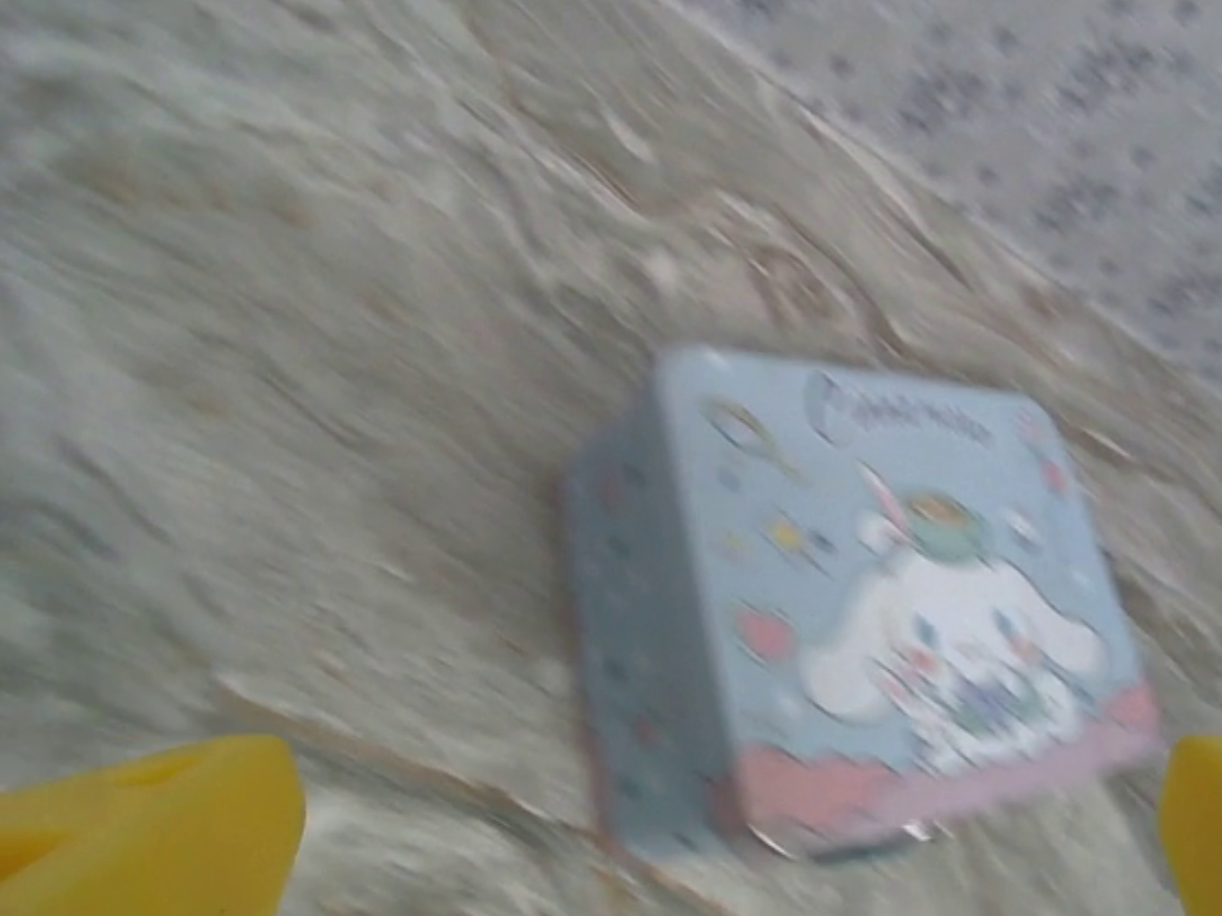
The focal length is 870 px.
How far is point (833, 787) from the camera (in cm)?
19.9
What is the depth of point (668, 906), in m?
0.24
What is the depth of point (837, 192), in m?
0.45
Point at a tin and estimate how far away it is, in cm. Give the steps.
Location: (881, 591)
Opposite edges: (815, 362), (888, 841)
Apparent span = sqrt((888 - 815)^2 + (841 - 362)^2) = 485 px
Actual span ≈ 13.1 cm
Distance from the camera = focal length * actual span / apparent span = 870 * 13.1 / 485 = 23.5 cm
